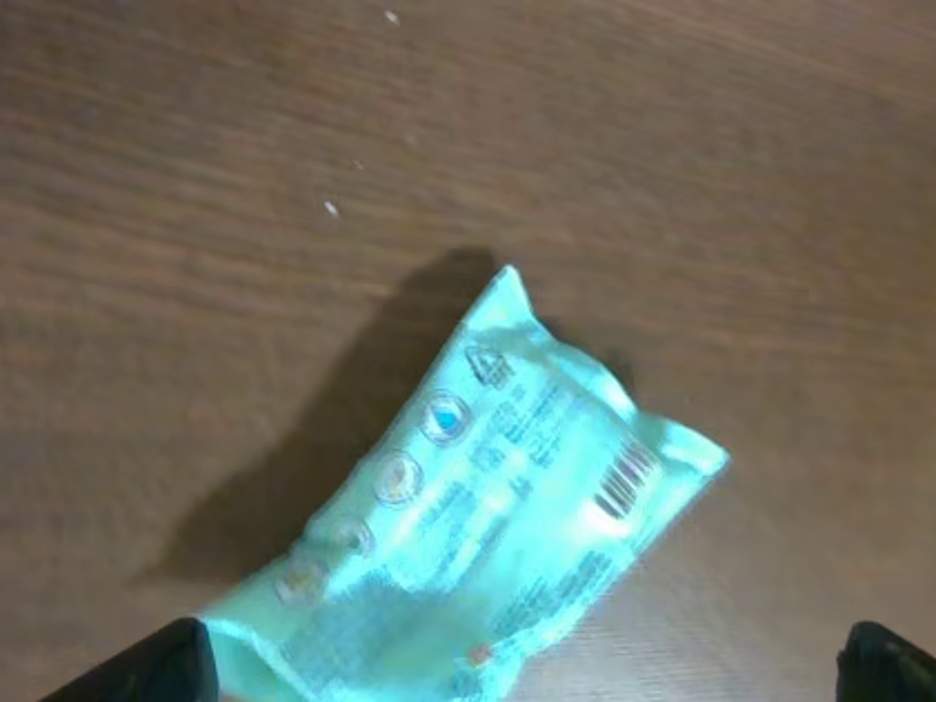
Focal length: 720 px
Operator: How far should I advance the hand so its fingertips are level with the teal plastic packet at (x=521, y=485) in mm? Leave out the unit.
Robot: 81
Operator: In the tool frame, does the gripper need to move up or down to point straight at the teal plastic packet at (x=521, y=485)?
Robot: down
